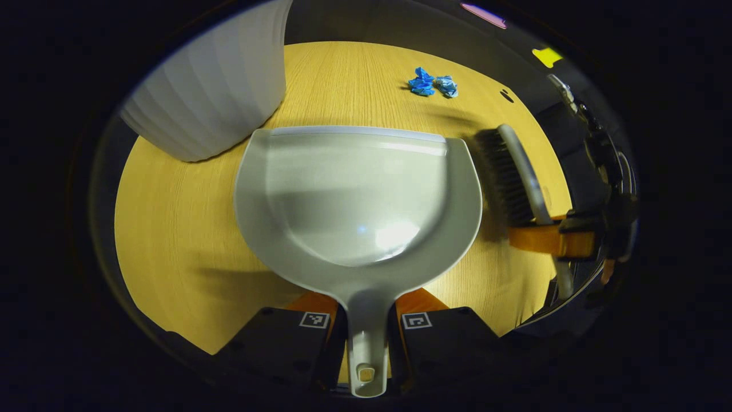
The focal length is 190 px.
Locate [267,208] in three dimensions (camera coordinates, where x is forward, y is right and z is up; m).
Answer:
(0.140, -0.083, 0.000)

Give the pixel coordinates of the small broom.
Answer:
[512,171]

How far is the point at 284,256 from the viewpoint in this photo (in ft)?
0.399

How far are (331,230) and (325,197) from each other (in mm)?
33

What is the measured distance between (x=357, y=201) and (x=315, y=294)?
0.293 ft

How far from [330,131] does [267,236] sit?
0.371 ft

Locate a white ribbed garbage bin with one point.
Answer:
(211, 91)

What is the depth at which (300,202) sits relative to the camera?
14.9 cm

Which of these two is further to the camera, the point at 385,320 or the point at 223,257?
the point at 223,257

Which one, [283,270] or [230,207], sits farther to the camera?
[230,207]

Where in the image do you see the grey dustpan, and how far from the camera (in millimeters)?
(357, 200), 154 millimeters

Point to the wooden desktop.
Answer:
(171,229)

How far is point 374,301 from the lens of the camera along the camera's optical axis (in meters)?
0.099

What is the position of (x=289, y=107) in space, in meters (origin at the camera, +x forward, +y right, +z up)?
(0.179, -0.094, 0.143)

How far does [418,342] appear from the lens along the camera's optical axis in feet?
0.173

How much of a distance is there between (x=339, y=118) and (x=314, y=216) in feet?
0.423

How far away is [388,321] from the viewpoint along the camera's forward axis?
3.39 inches

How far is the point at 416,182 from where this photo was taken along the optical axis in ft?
0.519

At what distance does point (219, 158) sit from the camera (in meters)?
0.155

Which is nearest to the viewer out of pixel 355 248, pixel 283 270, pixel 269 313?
pixel 269 313

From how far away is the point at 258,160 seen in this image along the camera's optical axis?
13.7 centimetres
